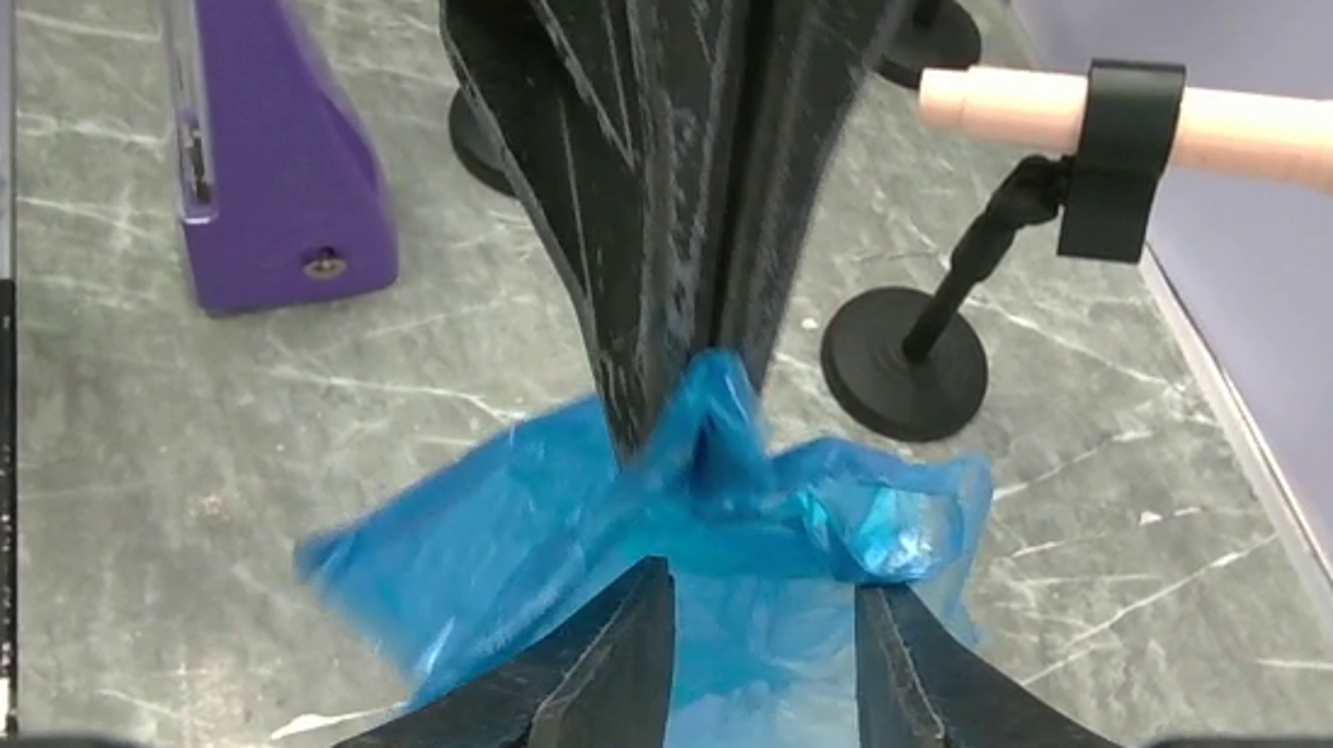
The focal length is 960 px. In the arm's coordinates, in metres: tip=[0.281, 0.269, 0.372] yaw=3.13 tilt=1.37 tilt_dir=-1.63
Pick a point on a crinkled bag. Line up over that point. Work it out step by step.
Crinkled bag: at (829, 499)
Going straight down, the gripper lands at: (760, 581)
Error right in the image ≈ 0.003 m
Error up in the image ≈ 0.001 m
Image right, in the arm's axes = (cos(yaw), sin(yaw)) = (cos(3.13), sin(3.13)) = (-1.000, 0.012)
Image up, in the arm's axes = (-sin(yaw), cos(yaw)) = (-0.012, -1.000)
Move = error right × image right + error up × image up = 0.003 × (-1.000, 0.012) + 0.001 × (-0.012, -1.000) = (-0.003, -0.001) m
Goal = tip + move = (0.281, 0.269) + (-0.003, -0.001) = (0.278, 0.268) m
Length of the move = √((-0.003)² + (-0.001)²) = 0.003 m
Lined up to begin with (within 0.02 m)? 0.003 < 0.02, so yes
